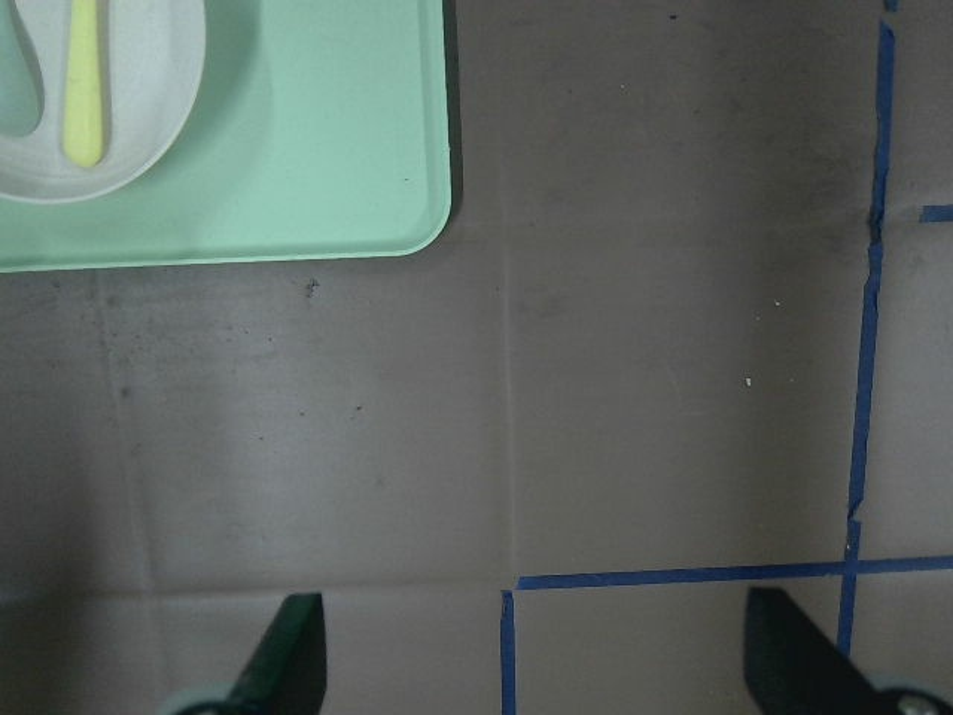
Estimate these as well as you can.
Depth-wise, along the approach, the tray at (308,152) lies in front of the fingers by 27.2 centimetres.
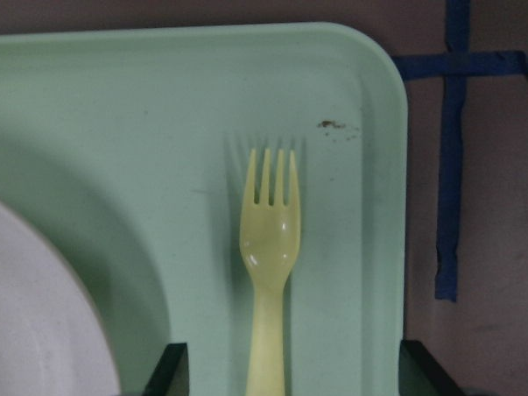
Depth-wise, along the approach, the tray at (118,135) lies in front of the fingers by 1.5 centimetres.
